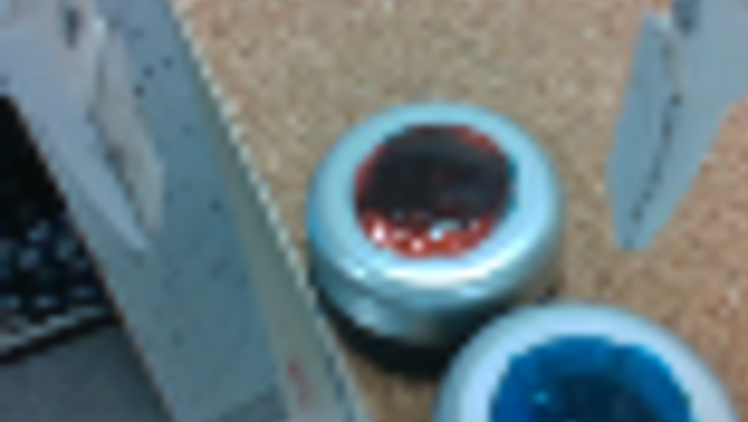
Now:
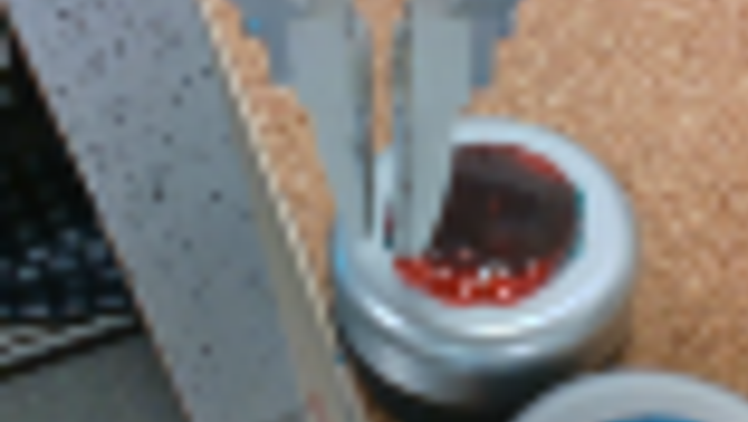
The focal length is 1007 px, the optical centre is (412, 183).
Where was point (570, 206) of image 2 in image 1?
[503, 171]
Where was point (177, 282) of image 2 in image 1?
[147, 269]
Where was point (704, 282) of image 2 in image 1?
[624, 232]
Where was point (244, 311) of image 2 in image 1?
[214, 294]
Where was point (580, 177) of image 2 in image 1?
[512, 147]
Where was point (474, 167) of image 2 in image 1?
[423, 144]
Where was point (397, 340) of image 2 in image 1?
[367, 290]
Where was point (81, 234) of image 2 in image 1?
[51, 228]
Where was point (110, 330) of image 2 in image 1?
[82, 321]
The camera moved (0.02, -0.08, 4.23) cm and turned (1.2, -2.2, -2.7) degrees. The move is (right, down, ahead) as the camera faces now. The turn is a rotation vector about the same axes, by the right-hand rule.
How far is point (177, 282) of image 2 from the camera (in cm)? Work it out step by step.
In image 1: (147, 269)
Lens distortion: small
With the camera's turn undone = (147, 269) rotated by (-1.2, 2.2, 2.7) degrees = (183, 278)
Disparity in x = 183 - 177 = 6 px, too small to triangulate
Depth ≈ 138.0 cm
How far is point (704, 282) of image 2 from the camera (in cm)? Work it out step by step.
In image 1: (624, 232)
Lens distortion: small
With the camera's turn undone = (624, 232) rotated by (-1.2, 2.2, 2.7) degrees = (662, 265)
Disparity in x = 662 - 704 = -42 px
Pixels from centre = 662 - 412 = 250 px
Depth = (focal length * move right - pixels from centre * move ahead) / disparity = (1007 * 0.02 - 250 * 4.23) / (-42) = (20.14 - 1057.5) / (-42) = -1037.36 / (-42) = 24.7 cm
